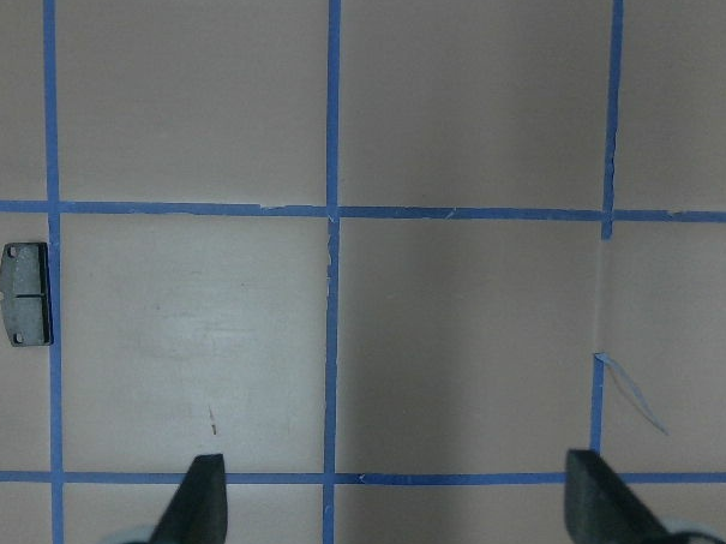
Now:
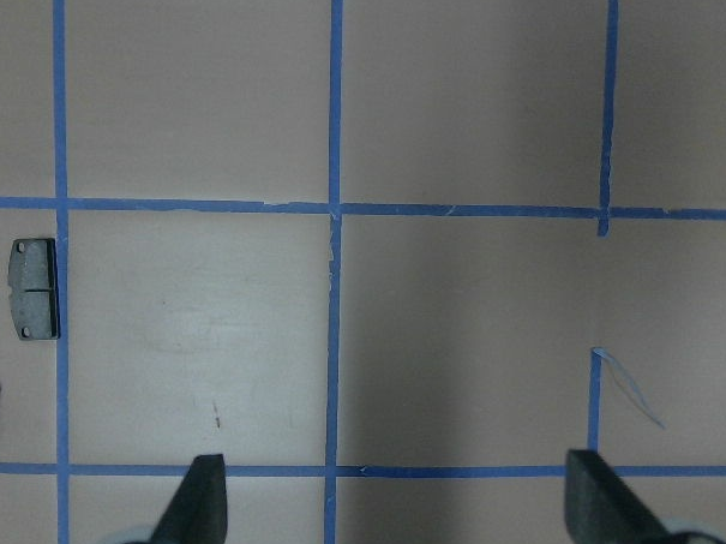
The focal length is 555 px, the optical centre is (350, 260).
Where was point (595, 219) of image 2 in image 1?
[599, 221]
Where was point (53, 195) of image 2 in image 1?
[45, 198]
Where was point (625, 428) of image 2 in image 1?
[628, 434]
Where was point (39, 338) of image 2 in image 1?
[31, 344]
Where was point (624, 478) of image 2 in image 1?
[625, 480]
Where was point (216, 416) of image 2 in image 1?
[212, 423]
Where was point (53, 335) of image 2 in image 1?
[46, 341]
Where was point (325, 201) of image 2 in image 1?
[323, 204]
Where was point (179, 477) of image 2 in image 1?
[176, 483]
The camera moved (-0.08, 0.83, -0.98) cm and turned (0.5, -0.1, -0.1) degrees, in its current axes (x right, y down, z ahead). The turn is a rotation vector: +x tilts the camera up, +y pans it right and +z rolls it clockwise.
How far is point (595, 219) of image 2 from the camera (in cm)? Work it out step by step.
In image 1: (599, 221)
Lens distortion: small
With the camera's turn undone = (599, 221) rotated by (-0.5, 0.1, 0.1) degrees = (600, 226)
Disparity in y = 226 - 219 = 7 px, too small to triangulate
Estimated depth: about 50.1 cm
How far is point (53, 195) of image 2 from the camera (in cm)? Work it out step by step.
In image 1: (45, 198)
Lens distortion: small
With the camera's turn undone = (45, 198) rotated by (-0.5, 0.1, 0.1) degrees = (47, 202)
Disparity in y = 202 - 195 = 7 px, too small to triangulate
Estimated depth: about 48.6 cm
